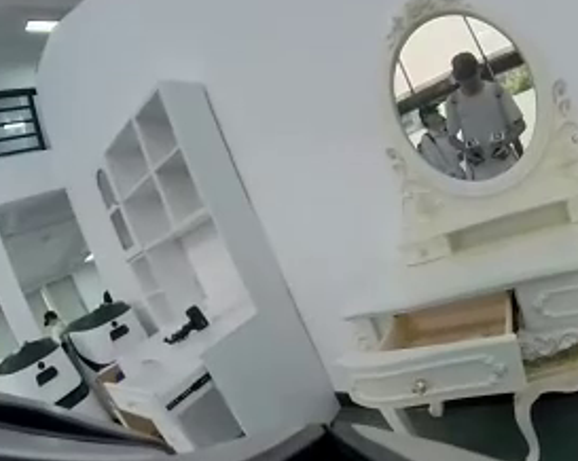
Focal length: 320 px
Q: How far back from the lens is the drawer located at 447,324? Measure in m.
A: Maybe 0.78 m.
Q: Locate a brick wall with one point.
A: I don't see the brick wall anywhere in the frame.
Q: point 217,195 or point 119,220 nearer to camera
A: Point 217,195, it seems.
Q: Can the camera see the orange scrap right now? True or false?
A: false
